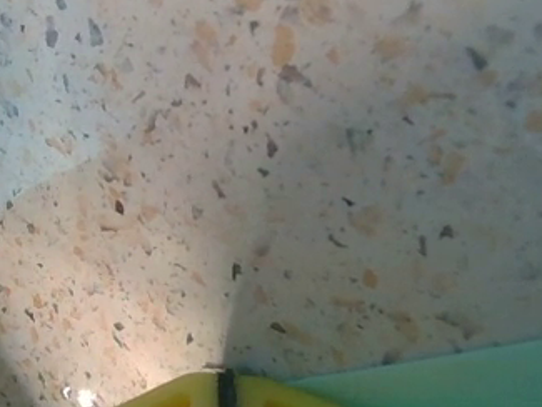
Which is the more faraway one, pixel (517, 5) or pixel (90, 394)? Pixel (90, 394).
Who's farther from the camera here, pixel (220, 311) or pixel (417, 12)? Pixel (220, 311).
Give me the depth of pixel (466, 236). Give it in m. 0.067 metres.
